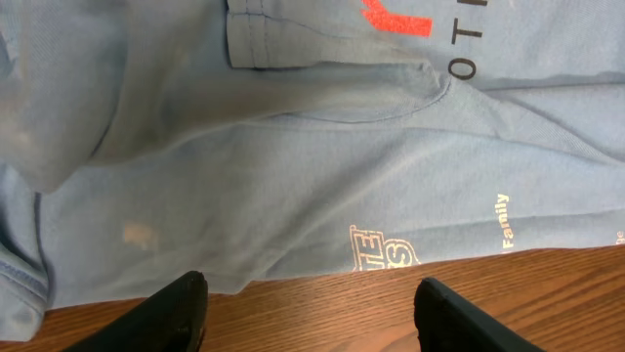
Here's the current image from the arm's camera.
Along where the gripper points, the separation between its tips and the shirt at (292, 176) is 8 cm.
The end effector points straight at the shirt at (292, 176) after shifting 1 cm to the left and 0 cm up.
